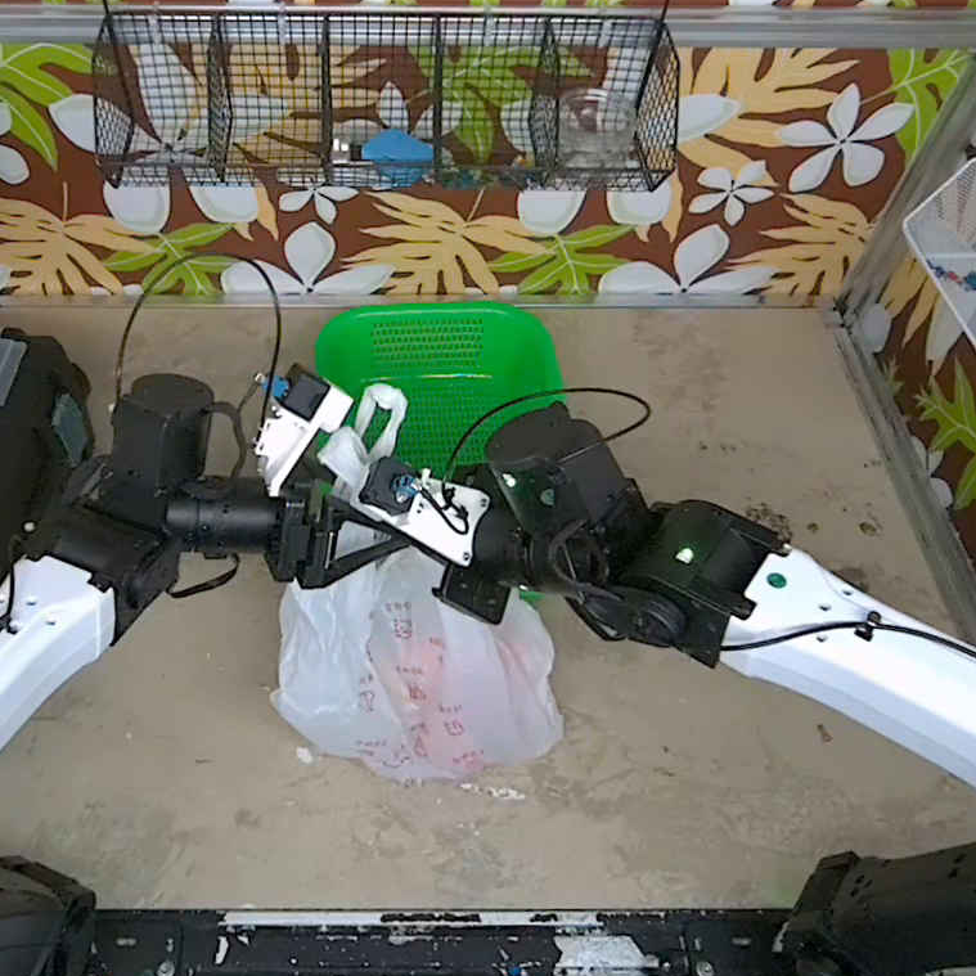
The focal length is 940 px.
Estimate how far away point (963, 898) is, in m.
0.535
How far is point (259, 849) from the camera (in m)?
0.824
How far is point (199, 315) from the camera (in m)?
1.234
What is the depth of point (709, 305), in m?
1.263
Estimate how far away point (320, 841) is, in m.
0.826
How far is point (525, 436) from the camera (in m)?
0.573
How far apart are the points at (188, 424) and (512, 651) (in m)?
0.381
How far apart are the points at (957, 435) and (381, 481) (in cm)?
80.1
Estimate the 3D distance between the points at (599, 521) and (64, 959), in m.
0.485
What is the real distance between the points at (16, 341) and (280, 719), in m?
0.466
